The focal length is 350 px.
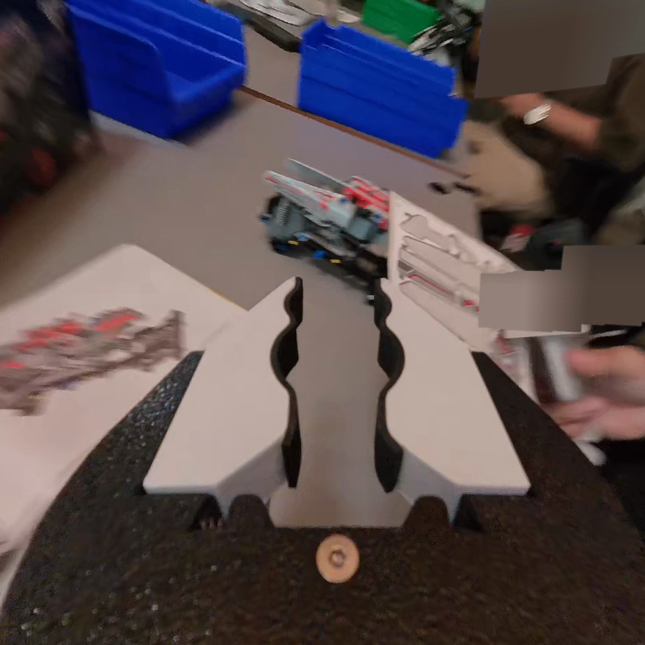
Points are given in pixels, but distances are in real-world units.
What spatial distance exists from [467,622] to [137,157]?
0.480 m

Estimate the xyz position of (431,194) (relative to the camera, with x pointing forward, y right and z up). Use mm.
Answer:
(530, 170, 199)

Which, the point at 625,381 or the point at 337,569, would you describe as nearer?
the point at 337,569

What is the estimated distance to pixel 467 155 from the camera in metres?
0.683

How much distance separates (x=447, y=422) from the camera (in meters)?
0.074

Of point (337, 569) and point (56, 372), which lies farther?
point (56, 372)

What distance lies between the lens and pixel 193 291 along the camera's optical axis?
30.3 cm

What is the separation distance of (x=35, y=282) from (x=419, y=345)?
301 mm

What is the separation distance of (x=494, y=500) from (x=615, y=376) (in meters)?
0.236

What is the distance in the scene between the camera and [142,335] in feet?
0.870

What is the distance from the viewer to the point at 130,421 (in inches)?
3.08

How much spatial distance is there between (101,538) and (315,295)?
28.5 cm

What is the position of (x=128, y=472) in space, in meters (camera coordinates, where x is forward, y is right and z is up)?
(0.068, -0.036, -0.028)

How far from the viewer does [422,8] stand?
1.223m

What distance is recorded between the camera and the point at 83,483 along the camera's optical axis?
0.066 m

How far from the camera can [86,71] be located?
0.399 metres

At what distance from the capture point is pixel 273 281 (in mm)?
333

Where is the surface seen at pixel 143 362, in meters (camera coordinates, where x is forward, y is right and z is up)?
(0.252, -0.125, -0.027)

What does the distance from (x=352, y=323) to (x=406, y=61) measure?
2.126ft

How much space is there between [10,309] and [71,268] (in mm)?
52
